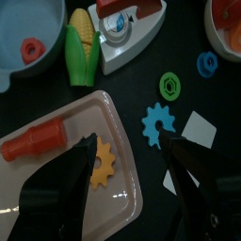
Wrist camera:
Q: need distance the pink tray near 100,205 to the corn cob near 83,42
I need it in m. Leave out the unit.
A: 0.164
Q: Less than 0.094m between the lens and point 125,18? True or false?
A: false
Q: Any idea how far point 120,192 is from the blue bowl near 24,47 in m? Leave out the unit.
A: 0.195
